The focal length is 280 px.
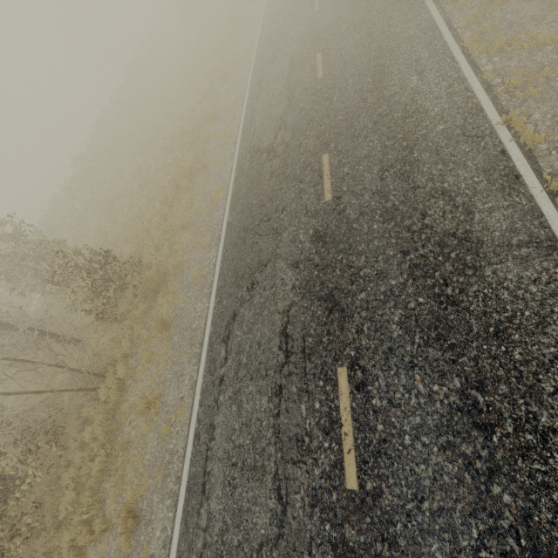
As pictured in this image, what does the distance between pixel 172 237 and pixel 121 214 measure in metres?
5.84

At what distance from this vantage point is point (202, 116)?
13.7 metres

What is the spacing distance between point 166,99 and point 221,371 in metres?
20.4

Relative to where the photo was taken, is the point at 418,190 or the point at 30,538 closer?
the point at 418,190

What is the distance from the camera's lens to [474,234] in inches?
193

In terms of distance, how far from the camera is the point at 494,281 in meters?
4.42

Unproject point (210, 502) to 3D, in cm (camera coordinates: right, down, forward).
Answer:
(-129, 421, 525)

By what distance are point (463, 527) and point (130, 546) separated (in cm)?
658

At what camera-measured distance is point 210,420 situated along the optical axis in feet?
19.9

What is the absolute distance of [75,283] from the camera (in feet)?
30.6

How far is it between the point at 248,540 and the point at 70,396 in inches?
326

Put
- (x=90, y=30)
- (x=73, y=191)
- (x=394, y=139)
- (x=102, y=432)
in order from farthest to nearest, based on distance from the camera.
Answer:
(x=90, y=30)
(x=73, y=191)
(x=102, y=432)
(x=394, y=139)

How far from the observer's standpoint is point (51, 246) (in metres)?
11.3

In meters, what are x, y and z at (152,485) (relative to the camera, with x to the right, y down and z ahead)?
(-2.89, 4.70, 6.36)

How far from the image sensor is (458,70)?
22.4 ft

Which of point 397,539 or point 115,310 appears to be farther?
point 115,310

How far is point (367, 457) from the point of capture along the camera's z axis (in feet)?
13.8

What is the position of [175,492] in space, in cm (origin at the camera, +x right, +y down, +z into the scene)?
(-219, 452, 592)

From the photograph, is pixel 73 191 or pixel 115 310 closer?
pixel 115 310

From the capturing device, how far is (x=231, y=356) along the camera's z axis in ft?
21.4

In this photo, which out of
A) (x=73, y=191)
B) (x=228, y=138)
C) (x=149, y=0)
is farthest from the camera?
(x=149, y=0)
